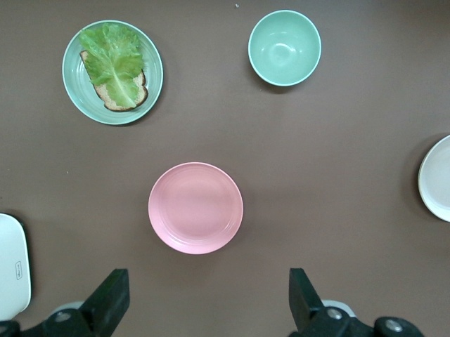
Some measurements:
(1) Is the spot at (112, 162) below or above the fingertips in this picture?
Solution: Above.
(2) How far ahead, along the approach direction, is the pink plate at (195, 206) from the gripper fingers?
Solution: 42.5 centimetres.
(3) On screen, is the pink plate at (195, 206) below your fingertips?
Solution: No.
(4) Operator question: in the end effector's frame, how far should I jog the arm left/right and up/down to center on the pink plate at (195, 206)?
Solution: 5.9 centimetres to the left, then 5.2 centimetres down.
